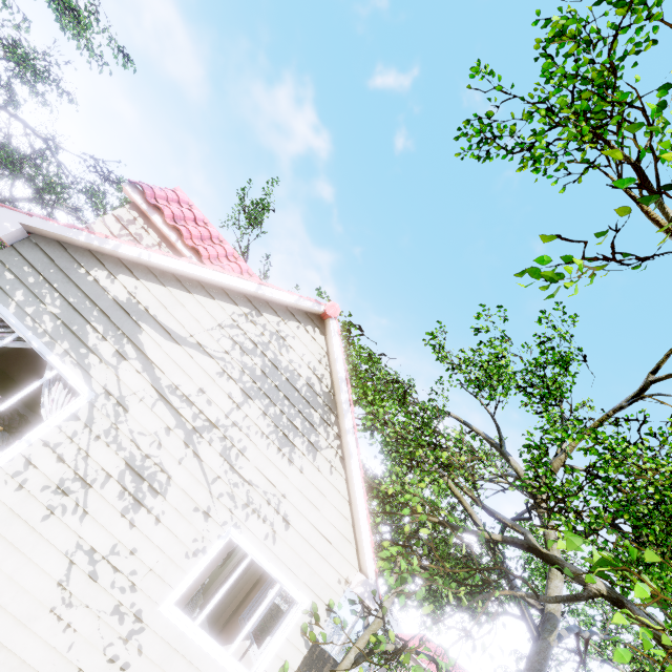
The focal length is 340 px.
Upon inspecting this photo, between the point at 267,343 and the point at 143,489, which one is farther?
the point at 267,343

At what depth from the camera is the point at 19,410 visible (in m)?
7.16

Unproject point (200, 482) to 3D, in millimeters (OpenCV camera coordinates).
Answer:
(-2245, 2418, 5547)

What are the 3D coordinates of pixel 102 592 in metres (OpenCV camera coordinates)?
(-3.29, 3.62, 4.74)

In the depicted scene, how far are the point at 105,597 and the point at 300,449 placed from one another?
342 centimetres

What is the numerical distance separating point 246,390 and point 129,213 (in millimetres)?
3986

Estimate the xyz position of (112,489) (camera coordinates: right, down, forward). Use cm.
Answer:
(-333, 230, 502)

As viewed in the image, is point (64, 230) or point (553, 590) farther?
point (553, 590)

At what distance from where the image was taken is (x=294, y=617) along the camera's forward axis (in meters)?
5.75

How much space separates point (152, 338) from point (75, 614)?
3928 millimetres

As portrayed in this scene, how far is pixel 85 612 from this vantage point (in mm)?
4621

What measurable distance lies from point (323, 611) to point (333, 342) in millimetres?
4850

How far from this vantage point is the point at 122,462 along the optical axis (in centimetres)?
514

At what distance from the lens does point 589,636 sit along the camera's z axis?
17016 mm

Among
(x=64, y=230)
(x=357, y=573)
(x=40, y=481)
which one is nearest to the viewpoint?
(x=40, y=481)

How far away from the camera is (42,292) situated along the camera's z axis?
512 cm

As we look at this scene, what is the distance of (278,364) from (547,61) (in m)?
7.81

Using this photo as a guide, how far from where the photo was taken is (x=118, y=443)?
203 inches

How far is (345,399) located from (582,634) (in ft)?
67.7

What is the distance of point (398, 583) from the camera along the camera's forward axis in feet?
19.3

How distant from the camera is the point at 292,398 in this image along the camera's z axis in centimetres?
650

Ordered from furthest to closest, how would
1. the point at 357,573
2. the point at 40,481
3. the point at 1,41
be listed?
1. the point at 1,41
2. the point at 357,573
3. the point at 40,481
